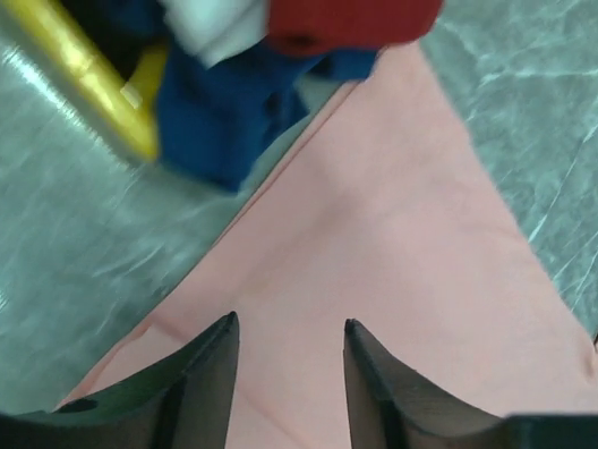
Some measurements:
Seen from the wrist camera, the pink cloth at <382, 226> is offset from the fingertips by 57 millimeters to the right.
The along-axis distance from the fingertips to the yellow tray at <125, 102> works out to 87 millimeters.
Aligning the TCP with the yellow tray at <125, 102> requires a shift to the left.
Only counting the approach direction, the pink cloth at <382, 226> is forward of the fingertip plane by 152 millimeters.
